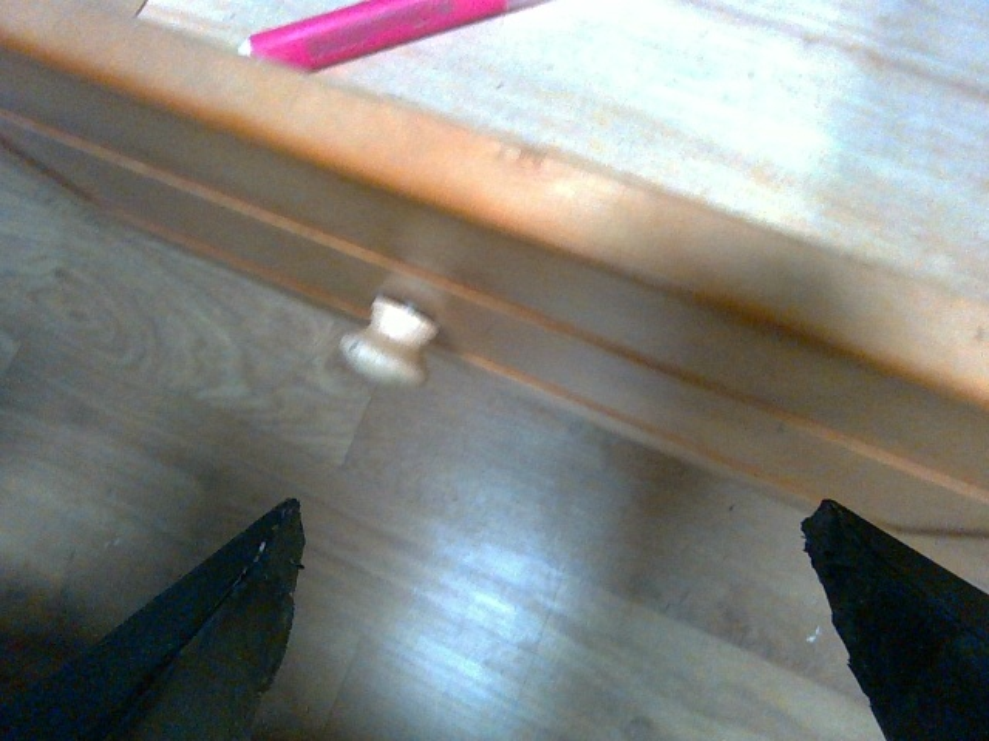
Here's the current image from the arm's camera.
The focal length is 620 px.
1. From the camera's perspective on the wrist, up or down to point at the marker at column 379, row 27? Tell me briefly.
Move up in the image.
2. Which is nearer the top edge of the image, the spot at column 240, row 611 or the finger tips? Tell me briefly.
The finger tips are closer to the top edge than the spot at column 240, row 611.
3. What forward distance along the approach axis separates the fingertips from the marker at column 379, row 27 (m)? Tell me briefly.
Something like 0.174 metres.
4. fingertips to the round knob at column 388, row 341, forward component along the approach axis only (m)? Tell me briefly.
0.066 metres.
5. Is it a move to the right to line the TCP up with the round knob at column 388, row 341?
no
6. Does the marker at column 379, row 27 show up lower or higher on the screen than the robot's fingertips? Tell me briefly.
In the picture, the marker at column 379, row 27 appears higher than the robot's fingertips.
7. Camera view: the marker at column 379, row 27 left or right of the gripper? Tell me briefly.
Hmm, left.
